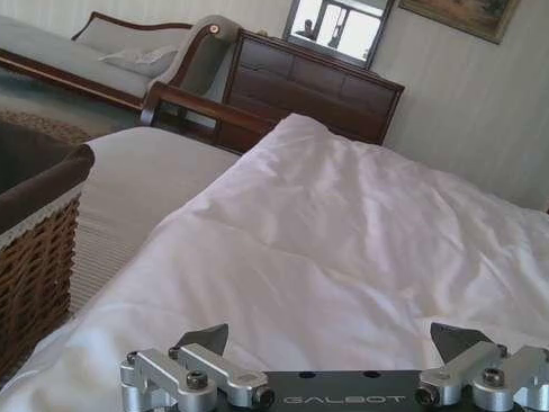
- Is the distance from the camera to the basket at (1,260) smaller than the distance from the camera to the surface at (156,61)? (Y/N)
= Y
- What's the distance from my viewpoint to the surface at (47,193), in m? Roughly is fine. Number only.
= 0.43
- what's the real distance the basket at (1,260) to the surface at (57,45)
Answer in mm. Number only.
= 2992
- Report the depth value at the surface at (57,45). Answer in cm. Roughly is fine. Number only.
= 295
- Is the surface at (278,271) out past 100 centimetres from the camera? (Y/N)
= N
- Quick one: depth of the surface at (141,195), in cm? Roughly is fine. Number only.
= 102
